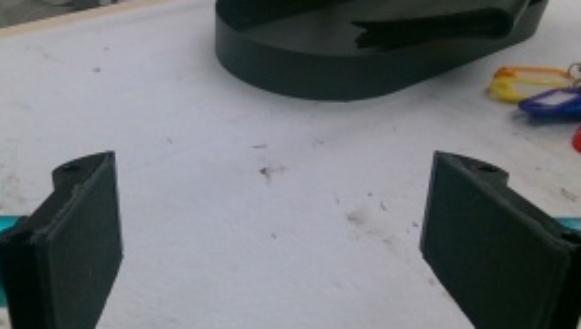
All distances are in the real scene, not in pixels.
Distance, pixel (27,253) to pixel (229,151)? approx. 184 mm
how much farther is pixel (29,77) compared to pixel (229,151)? approx. 48 mm
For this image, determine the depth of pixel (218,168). approx. 235 mm
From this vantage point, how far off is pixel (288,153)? approx. 250 mm
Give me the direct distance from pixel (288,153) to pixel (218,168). approx. 38 mm
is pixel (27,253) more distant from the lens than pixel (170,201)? no
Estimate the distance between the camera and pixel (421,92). approx. 313 mm
